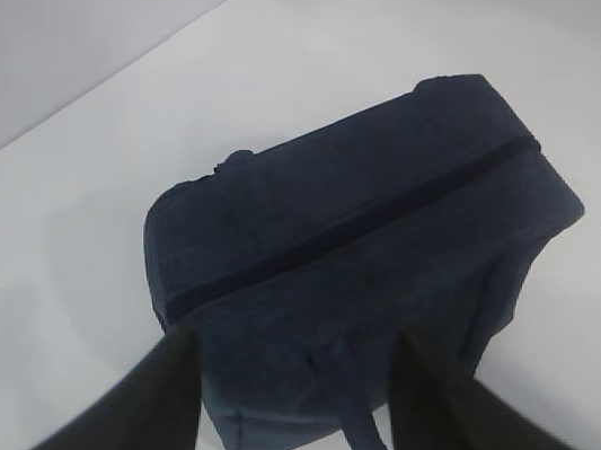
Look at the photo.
- depth at pixel <88, 428>: 79 millimetres
- depth at pixel <573, 418>: 362 millimetres
- depth at pixel <185, 60>: 512 millimetres
- depth at pixel <62, 19>: 415 millimetres
- depth at pixel <512, 380>: 372 millimetres
- depth at pixel <378, 2>: 561 millimetres
